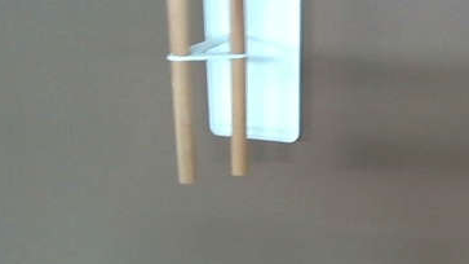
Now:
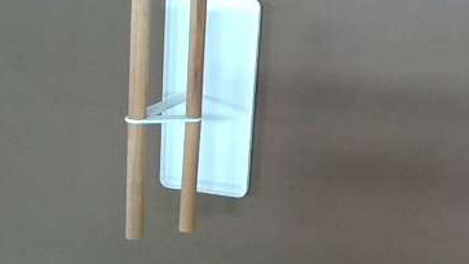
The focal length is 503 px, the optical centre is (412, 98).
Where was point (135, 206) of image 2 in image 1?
[185, 148]
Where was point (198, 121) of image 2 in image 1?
[243, 57]
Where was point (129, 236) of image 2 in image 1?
[183, 179]
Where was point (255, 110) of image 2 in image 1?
[301, 49]
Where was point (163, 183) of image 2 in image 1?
[214, 129]
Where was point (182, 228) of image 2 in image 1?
[235, 171]
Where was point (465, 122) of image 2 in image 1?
out of view
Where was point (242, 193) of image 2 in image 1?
[294, 138]
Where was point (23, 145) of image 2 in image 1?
[76, 97]
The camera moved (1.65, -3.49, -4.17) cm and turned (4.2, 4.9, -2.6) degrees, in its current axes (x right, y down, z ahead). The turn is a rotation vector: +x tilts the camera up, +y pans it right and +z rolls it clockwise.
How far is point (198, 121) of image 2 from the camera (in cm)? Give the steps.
Same point in image 1: (243, 57)
Lens distortion: small
With the camera's turn undone = (243, 57) rotated by (-4.2, -4.9, 2.6) degrees = (196, 84)
Disparity in y = 84 - 121 = -37 px
Pixels from centre = 84 - 98 = -14 px
Depth = (focal length * move down - pixels from centre * move ahead) / disparity = (503 * (-3.49) - (-14) * (-4.17)) / (-37) = (-1755.47 - 58.38) / (-37) = -1813.85 / (-37) = 49.0 cm
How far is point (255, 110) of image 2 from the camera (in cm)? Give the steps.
Same point in image 1: (301, 49)
Lens distortion: small
With the camera's turn undone = (301, 49) rotated by (-4.2, -4.9, 2.6) degrees = (257, 79)
Disparity in y = 79 - 110 = -31 px
Pixels from centre = 79 - 98 = -19 px
Depth = (focal length * move down - pixels from centre * move ahead) / disparity = (503 * (-3.49) - (-19) * (-4.17)) / (-31) = (-1755.47 - 79.23) / (-31) = -1834.7 / (-31) = 59.2 cm
